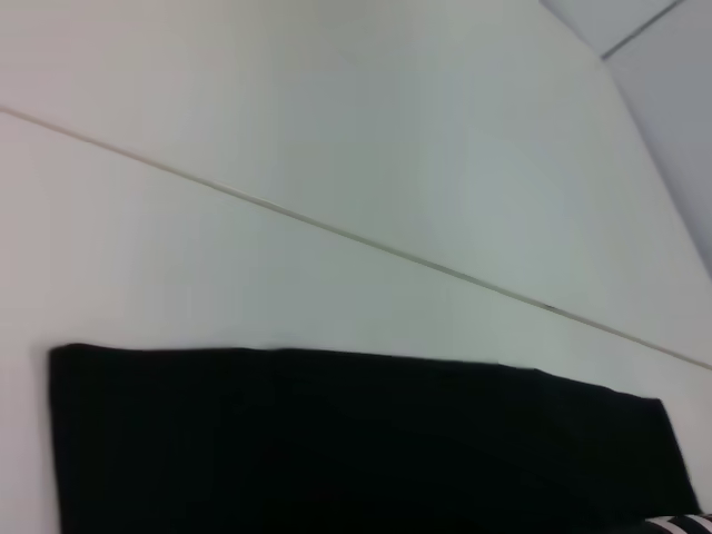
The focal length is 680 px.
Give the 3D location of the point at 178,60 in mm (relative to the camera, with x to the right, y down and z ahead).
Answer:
(-95, -119, 384)

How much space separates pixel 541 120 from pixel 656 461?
0.38 m

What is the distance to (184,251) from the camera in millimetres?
320

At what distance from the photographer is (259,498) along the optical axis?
0.916 ft

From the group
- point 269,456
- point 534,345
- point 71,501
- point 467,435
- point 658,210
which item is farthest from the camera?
point 658,210

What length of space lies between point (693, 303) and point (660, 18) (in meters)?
0.47

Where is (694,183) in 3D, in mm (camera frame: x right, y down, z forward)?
(487, -124, 963)

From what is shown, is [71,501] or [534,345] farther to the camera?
[534,345]

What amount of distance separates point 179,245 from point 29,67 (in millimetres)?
104

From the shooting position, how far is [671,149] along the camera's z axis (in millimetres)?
994

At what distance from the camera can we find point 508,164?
0.63 meters

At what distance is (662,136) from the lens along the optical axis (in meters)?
1.01

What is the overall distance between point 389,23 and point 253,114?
24.6 centimetres

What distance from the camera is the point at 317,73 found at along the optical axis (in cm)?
47.8

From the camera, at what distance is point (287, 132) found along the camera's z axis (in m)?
0.42

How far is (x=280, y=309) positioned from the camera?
34.4cm

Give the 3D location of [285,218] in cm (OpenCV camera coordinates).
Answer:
(-3.5, -2.9, 38.0)

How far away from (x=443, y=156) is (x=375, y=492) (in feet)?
1.00

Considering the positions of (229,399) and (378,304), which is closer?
(229,399)

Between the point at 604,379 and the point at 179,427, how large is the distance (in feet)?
1.30

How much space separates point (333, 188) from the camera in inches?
16.71

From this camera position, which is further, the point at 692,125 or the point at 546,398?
the point at 692,125

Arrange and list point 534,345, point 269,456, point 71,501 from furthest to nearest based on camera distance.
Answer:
1. point 534,345
2. point 269,456
3. point 71,501
